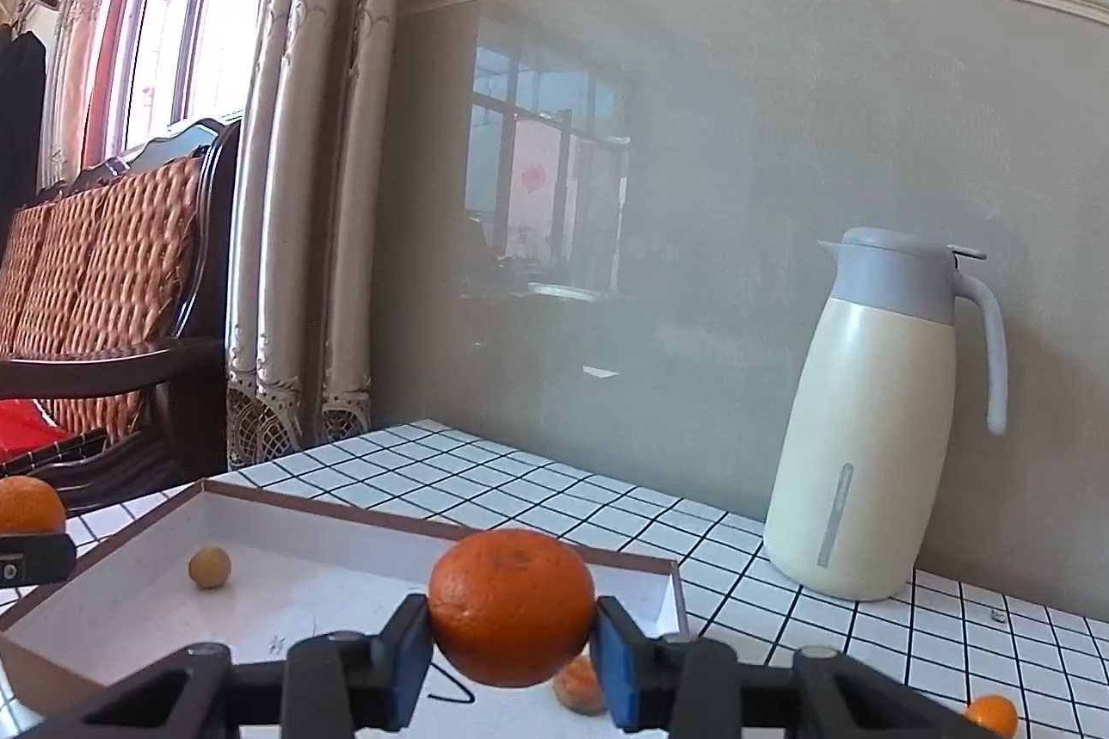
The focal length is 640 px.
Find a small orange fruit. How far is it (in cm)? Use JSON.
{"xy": [511, 597], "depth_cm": 12.5}
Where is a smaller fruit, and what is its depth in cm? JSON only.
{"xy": [1003, 717], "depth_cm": 25.7}
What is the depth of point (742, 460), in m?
0.60
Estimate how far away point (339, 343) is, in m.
0.76
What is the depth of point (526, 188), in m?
0.68
